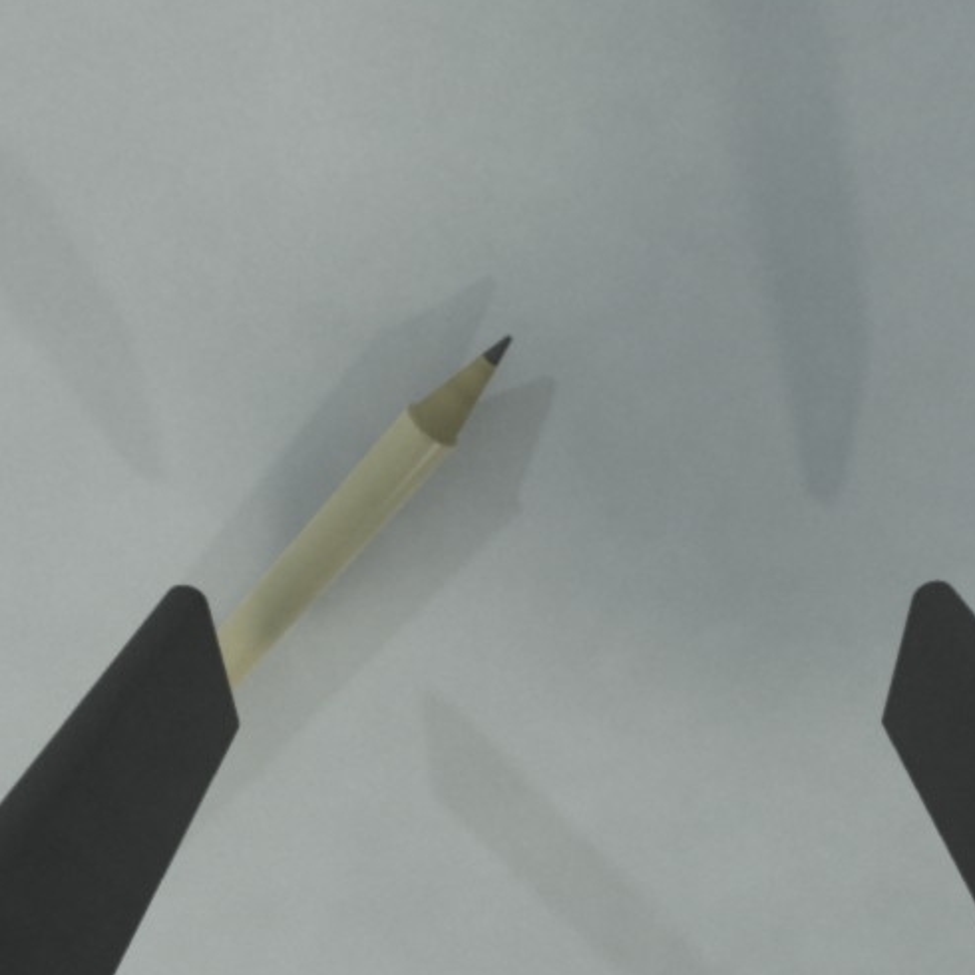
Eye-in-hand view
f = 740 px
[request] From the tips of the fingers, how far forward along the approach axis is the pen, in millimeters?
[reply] 9 mm.
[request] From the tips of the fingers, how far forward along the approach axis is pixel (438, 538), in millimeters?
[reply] 16 mm.
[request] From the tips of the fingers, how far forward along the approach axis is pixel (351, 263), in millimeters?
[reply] 16 mm.
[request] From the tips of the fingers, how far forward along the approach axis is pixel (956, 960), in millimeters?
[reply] 14 mm.
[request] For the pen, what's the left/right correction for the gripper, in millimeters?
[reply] 25 mm left.
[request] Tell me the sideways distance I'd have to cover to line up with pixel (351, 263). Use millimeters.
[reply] 23 mm left.
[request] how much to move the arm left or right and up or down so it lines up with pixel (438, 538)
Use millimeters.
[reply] 16 mm left; 6 mm up.
